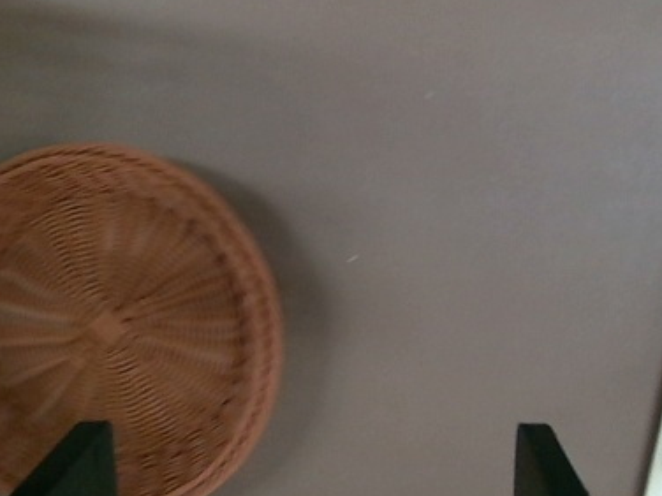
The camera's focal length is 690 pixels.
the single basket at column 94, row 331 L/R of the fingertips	left
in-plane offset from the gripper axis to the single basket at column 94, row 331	left: 20.9 cm, down: 10.5 cm
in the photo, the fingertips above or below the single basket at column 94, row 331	below
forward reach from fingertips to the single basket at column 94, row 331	37.5 cm
